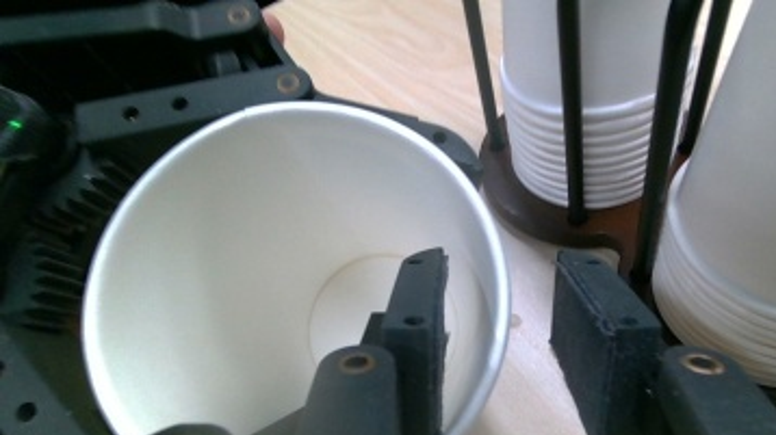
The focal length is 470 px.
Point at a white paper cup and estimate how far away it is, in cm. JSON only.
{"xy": [265, 230], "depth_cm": 11.5}
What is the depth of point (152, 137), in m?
0.095
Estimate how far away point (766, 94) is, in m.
0.097
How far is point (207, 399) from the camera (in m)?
0.102
